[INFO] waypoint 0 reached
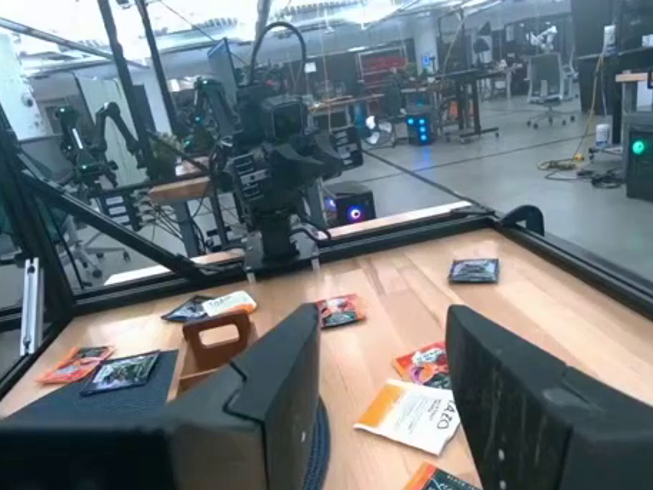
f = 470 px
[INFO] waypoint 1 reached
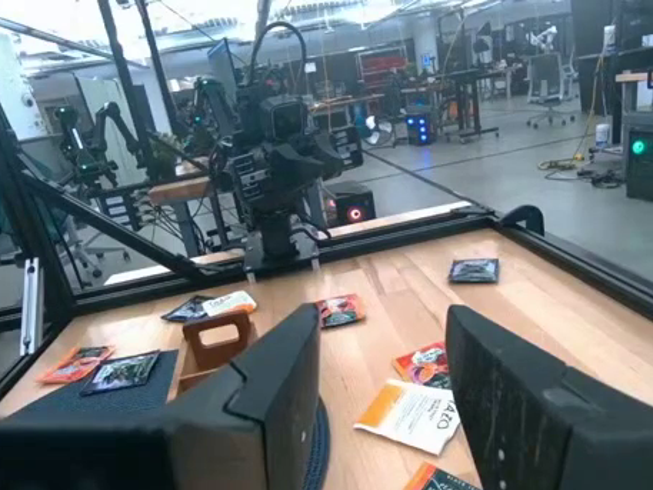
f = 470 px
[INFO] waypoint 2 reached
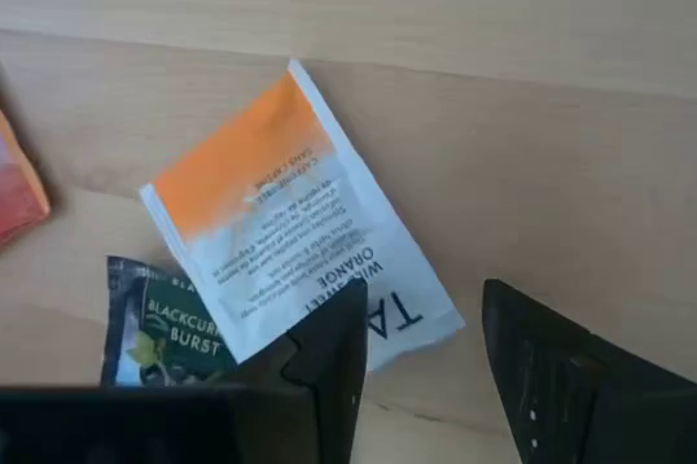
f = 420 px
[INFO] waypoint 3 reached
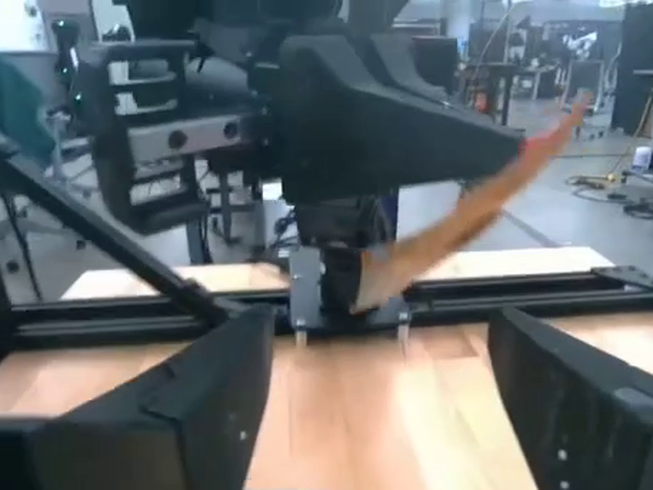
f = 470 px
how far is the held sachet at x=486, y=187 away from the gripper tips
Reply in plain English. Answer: 2.8 inches from the fingertips.
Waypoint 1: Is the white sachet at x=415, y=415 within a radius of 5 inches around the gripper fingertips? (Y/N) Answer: N
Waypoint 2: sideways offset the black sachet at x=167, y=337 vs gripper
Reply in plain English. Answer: Looks like 3.2 inches to the left.
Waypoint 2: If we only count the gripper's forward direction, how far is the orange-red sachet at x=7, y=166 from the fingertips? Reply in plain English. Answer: 1.8 inches forward.
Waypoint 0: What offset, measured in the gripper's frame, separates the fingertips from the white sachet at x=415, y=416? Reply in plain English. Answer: Move the gripper 1.9 inches to the right, 8.2 inches down and 8.8 inches forward.
